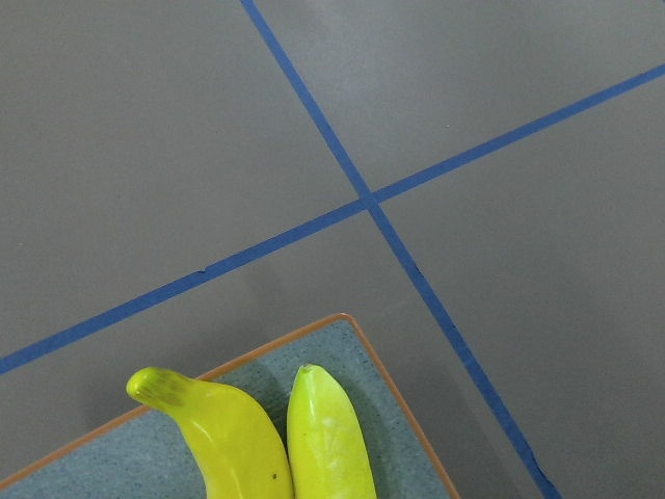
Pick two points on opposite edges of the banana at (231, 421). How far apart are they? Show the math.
Physical size ≈ 3.7 cm
Endpoints: (192, 452), (257, 402)
Size in the image = √((257 - 192)² + (452 - 402)²) = 82 px
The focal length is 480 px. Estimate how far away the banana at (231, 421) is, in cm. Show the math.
Depth = focal length × physical size / size in the image = 480 × 3.7 / 82 = 21.7 cm
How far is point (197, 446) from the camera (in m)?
0.22
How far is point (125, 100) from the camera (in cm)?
38.2
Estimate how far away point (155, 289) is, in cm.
33.1
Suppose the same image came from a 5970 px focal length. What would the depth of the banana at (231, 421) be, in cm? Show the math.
Depth = focal length × physical size / size in the image = 5970 × 3.7 / 82 = 269.4 cm
